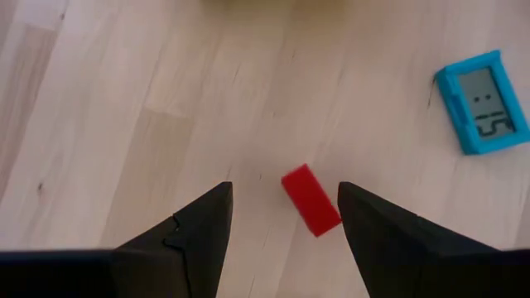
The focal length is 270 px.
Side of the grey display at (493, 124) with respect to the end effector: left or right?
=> right
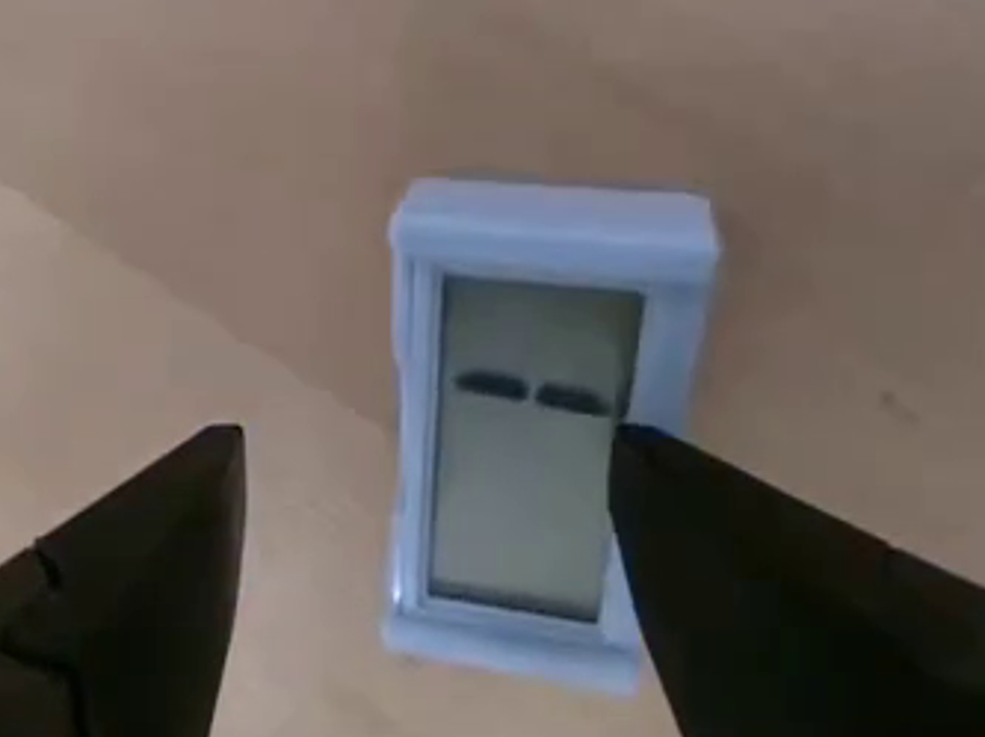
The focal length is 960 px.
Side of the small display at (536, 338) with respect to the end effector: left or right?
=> right
